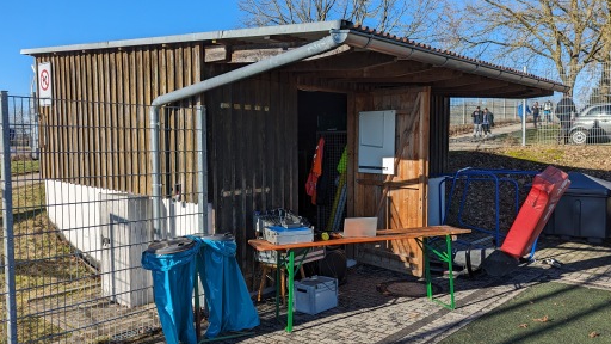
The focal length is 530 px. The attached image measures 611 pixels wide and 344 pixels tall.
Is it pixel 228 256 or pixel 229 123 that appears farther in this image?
pixel 229 123

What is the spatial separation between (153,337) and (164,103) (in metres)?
2.26

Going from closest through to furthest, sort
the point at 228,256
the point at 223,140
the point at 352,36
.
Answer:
1. the point at 352,36
2. the point at 228,256
3. the point at 223,140

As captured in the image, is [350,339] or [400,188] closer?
[350,339]

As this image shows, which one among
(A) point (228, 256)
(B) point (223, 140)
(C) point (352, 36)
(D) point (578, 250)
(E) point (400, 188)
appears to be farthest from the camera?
(D) point (578, 250)

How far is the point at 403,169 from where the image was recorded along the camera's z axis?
707cm

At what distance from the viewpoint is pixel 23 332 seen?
5.10 metres

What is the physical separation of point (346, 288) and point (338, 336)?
1.65 m

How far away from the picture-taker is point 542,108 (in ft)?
48.1

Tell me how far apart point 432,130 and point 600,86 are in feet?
23.0

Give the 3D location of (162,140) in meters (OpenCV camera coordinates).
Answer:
(-1.57, -0.35, 5.84)

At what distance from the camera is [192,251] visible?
4502 mm

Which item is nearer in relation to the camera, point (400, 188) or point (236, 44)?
point (236, 44)

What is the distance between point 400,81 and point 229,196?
280cm

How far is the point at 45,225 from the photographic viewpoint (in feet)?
26.6

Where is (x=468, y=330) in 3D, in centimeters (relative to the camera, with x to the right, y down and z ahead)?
(156, 152, 504)

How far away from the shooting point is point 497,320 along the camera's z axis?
17.4ft

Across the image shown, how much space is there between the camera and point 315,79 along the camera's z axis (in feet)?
22.4

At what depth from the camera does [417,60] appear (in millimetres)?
4918

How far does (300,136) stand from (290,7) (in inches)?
786

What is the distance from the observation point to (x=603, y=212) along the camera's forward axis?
28.5 feet

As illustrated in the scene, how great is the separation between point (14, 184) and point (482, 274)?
570 cm

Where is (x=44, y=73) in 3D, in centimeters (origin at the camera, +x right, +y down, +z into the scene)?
(-328, -124, 673)
